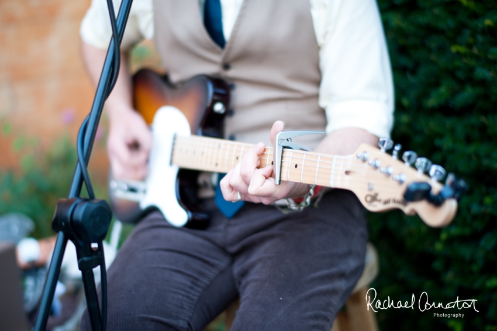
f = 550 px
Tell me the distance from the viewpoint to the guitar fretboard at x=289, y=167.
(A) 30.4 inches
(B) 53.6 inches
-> A
